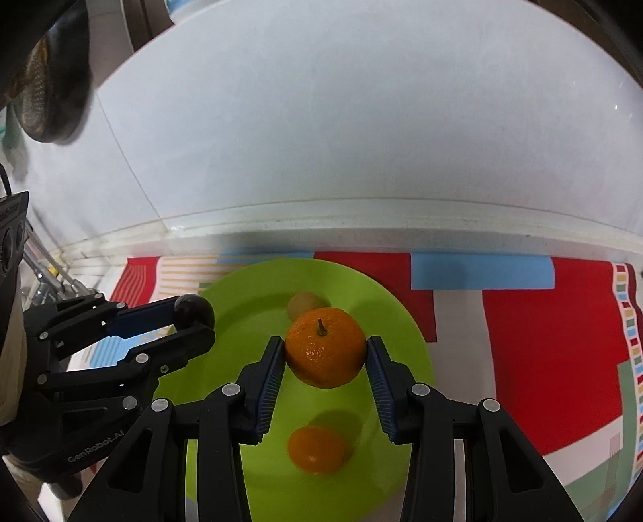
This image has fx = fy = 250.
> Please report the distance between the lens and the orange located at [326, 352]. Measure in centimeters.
approx. 10 centimeters
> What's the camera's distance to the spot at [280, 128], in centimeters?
approx. 15 centimeters
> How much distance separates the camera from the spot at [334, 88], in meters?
approx. 0.13 meters
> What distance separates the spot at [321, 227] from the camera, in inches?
approx. 8 inches
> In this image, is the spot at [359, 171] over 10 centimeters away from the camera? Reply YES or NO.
YES
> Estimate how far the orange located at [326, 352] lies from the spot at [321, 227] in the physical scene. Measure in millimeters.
approx. 128 millimeters
